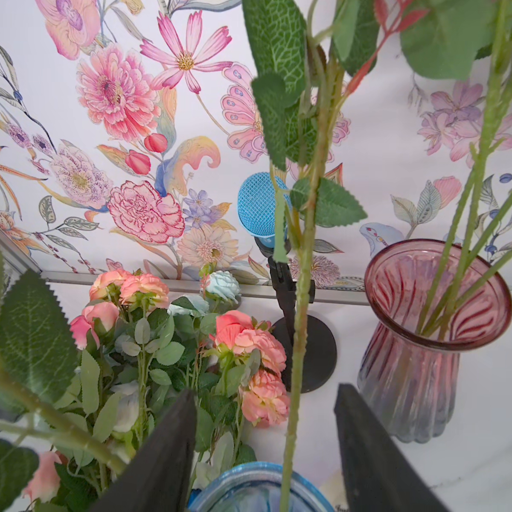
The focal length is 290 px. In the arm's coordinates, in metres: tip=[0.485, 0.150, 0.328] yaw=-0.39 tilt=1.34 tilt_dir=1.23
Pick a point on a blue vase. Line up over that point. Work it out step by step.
Blue vase: pixel (259, 485)
Spot straight below the gripper: (299, 484)
Gap right in the image ≈ -0.023 m
Gap up in the image ≈ 0.001 m
Image right, in the arm's axes = (cos(yaw), sin(yaw)) = (cos(-0.39), sin(-0.39)) = (0.925, -0.380)
Image up, in the arm's axes = (-sin(yaw), cos(yaw)) = (0.380, 0.925)
Move = gap right × image right + gap up × image up = -0.023 × (0.925, -0.380) + 0.001 × (0.380, 0.925) = (-0.021, 0.010) m
Target = tip + move = (0.485, 0.150) + (-0.021, 0.010) = (0.464, 0.160) m
Length of the move = √((-0.021)² + 0.010²) = 0.023 m
Already lined up (within 0.02 m)? 0.023 ≥ 0.02, so no
